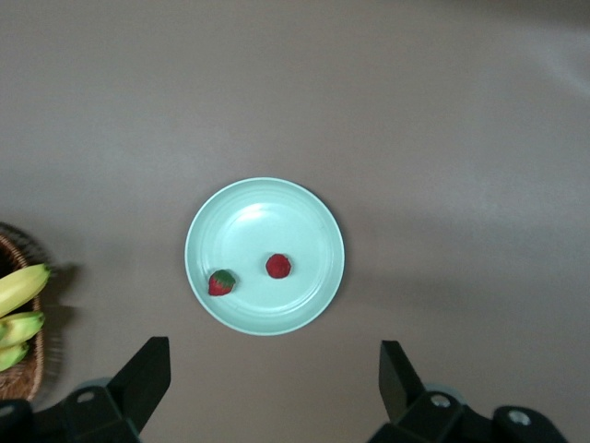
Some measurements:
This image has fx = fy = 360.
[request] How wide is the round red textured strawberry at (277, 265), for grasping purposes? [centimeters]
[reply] ~3.1 centimeters
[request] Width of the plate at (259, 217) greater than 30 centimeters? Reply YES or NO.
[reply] NO
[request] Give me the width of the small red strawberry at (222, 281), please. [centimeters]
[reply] ~3.2 centimeters
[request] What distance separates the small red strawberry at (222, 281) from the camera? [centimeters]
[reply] ~44.5 centimeters
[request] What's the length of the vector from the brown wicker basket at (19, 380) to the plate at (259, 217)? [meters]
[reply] ~0.395 meters
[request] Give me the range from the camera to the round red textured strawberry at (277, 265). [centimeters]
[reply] ~44.5 centimeters
